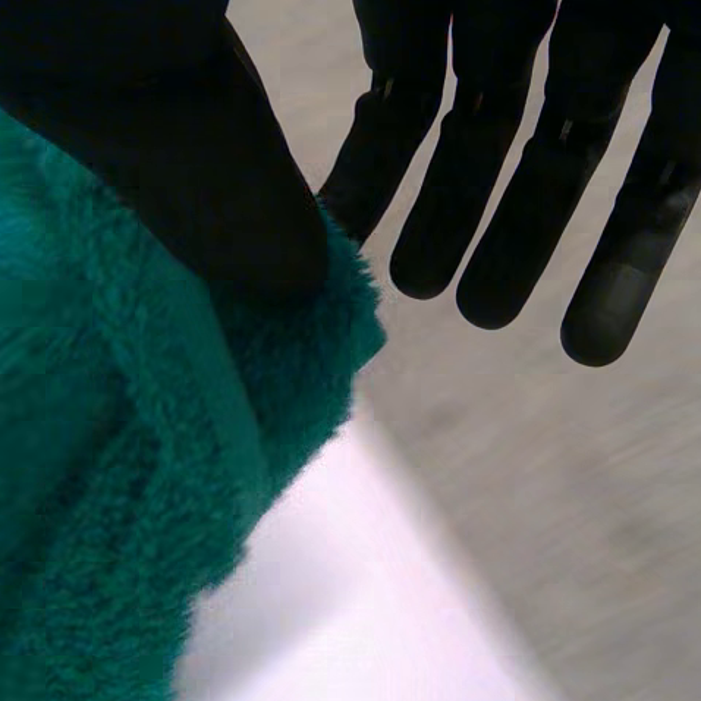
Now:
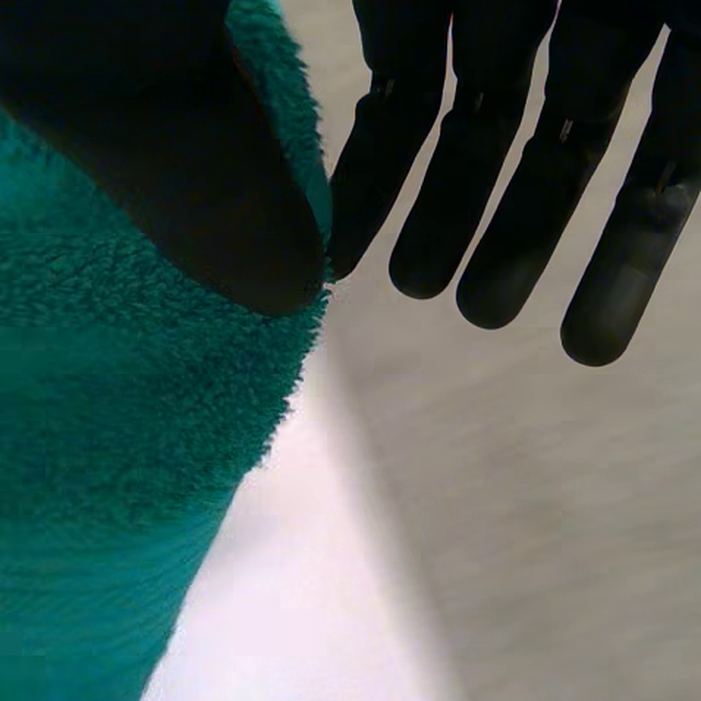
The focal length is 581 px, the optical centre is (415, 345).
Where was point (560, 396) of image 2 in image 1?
[587, 431]
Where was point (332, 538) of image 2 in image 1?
[390, 637]
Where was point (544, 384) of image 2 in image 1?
[568, 423]
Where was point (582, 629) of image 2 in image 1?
[670, 670]
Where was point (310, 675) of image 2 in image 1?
out of view
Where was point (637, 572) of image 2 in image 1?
out of view
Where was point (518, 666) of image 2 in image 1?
out of view
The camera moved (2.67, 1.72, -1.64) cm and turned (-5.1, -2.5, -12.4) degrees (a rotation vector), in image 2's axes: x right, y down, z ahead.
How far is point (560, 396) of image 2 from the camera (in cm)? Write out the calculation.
Same point in image 1: (587, 431)
Lens distortion: small
Corrected for the turn = (587, 431) rotated by (5.1, 2.5, 12.4) degrees = (595, 417)
Shift in x = 595 - 560 = 35 px
Pixels from centre = 595 - 415 = 180 px
Depth = (focal length * move right - pixels from centre * move ahead) / shift = (581 * 2.67 - 180 * (-1.64)) / 35 = (1551.27 - (-295.2)) / 35 = 1846.47 / 35 = 52.8 cm
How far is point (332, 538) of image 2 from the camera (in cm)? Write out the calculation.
Same point in image 1: (390, 637)
Lens distortion: small
Corrected for the turn = (390, 637) rotated by (5.1, 2.5, 12.4) degrees = (362, 566)
Shift in x = 362 - 332 = 30 px
Pixels from centre = 362 - 415 = -53 px
Depth = (focal length * move right - pixels from centre * move ahead) / shift = (581 * 2.67 - (-53) * (-1.64)) / 30 = (1551.27 - 86.92) / 30 = 1464.35 / 30 = 48.8 cm
